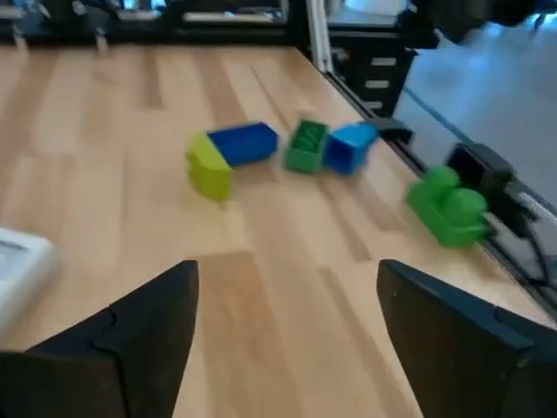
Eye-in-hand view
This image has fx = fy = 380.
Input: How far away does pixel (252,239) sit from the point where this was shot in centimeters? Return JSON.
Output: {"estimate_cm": 28.3}
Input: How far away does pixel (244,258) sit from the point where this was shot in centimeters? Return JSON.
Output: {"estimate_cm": 26.8}
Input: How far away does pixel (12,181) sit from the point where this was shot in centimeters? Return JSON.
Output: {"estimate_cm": 29.9}
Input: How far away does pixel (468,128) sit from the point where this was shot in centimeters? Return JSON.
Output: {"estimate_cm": 238.2}
